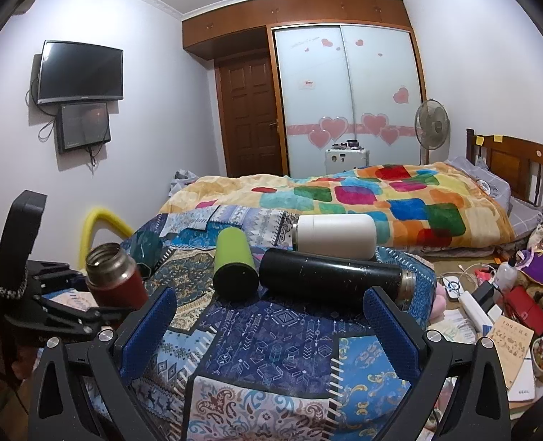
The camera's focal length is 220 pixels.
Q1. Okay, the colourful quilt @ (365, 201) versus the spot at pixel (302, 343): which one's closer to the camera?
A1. The spot at pixel (302, 343)

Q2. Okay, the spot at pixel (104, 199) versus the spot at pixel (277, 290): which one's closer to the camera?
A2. The spot at pixel (277, 290)

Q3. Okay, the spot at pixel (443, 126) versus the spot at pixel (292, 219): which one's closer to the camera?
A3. The spot at pixel (292, 219)

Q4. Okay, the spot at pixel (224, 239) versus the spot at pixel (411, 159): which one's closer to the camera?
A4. The spot at pixel (224, 239)

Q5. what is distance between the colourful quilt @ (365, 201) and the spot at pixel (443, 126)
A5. 135.6 cm

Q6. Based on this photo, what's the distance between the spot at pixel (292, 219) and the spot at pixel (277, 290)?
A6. 38.5 cm

